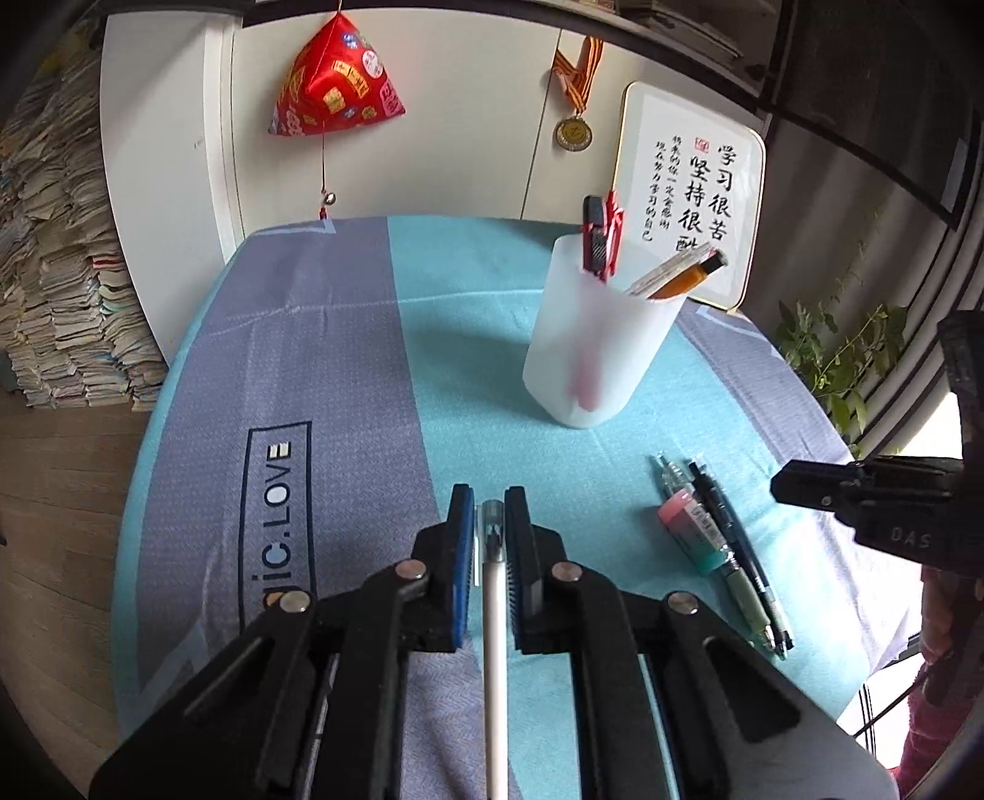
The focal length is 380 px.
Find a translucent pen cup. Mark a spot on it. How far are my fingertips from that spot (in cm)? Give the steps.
Where the fingertips would meet: at (493, 500), depth ≈ 13.1 cm
Translucent pen cup: at (596, 343), depth ≈ 18.0 cm
Forward = object depth - fingertip depth = 18.0 - 13.1 = 4.9 cm
Right of the fingertips ≈ 5.0 cm
Down from the fingertips ≈ -6.4 cm
Distance = sqrt(forward^2 + right^2 + down^2) = sqrt(4.9^2 + 5.0^2 + (-6.4)^2) = 9.5 cm
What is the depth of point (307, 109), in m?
0.32
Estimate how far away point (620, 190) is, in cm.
33.5
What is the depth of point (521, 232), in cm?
41.3
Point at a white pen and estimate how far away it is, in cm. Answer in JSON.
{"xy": [493, 568], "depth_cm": 11.3}
